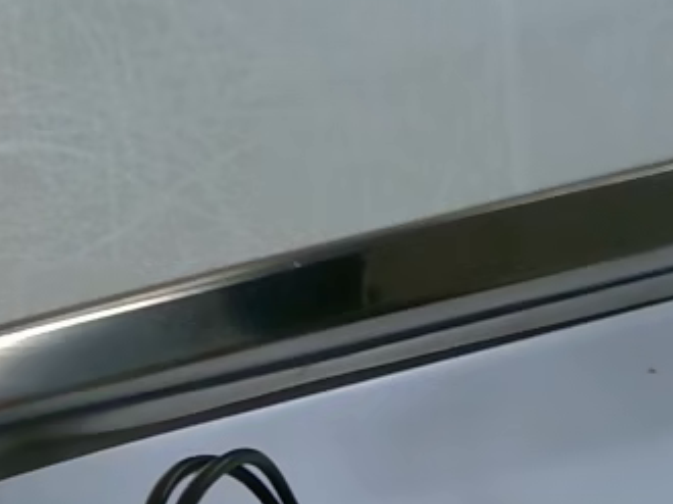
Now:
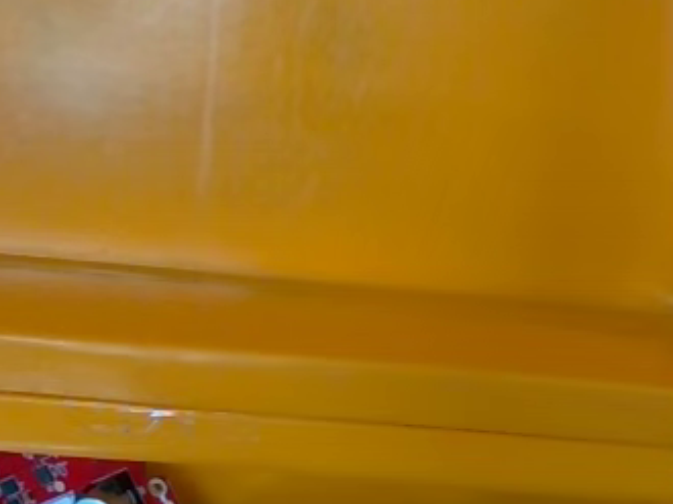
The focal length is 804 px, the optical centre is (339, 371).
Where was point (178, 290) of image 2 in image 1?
out of view
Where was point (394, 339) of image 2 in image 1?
out of view
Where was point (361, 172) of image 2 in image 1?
out of view
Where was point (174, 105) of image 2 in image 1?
out of view
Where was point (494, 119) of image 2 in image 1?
out of view
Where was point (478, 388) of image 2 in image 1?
out of view
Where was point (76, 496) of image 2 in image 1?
out of view
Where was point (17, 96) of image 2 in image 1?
out of view
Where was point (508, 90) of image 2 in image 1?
out of view
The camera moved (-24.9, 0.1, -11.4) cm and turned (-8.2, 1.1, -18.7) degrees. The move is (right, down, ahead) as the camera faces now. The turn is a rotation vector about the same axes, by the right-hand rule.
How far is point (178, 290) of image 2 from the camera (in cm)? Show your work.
Match in image 1: out of view, so can't triangulate
Estimated depth ≈ 23.3 cm
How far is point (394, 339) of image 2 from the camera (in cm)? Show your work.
Match in image 1: out of view, so can't triangulate
Estimated depth ≈ 20.9 cm
